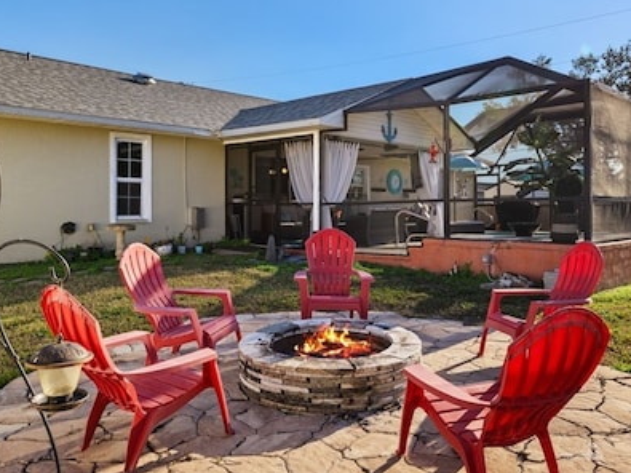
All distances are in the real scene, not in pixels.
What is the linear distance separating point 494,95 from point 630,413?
5863 mm

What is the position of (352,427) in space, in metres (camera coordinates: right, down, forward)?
(0.21, 1.08, 2.97)

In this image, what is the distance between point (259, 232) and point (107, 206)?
339 cm

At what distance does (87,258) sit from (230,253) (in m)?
2.88

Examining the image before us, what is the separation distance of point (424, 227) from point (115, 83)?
8.24m

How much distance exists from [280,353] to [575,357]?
187 cm

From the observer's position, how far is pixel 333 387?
3.07m

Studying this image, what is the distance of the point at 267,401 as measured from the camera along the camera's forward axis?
3.23 m

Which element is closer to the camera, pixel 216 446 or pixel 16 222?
pixel 216 446

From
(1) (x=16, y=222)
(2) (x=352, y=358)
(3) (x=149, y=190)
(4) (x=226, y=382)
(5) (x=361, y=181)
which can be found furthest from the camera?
(5) (x=361, y=181)

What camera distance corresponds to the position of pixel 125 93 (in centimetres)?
1196

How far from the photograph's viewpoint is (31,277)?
835 centimetres

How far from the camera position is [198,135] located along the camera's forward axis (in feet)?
37.3

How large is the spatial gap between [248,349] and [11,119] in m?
8.29

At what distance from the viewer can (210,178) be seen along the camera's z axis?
12.2m

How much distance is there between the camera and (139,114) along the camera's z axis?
35.8 feet

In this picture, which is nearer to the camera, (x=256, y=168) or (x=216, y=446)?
(x=216, y=446)

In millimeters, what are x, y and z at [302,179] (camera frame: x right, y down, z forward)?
(-269, -1228, 10945)

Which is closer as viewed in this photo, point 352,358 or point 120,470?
point 120,470

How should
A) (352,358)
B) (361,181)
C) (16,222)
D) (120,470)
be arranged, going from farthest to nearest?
(361,181) > (16,222) > (352,358) > (120,470)

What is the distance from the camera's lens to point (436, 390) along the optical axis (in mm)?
2298

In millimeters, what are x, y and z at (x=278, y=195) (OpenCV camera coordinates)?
(-824, -931, 11532)

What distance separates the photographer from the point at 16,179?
30.9 feet
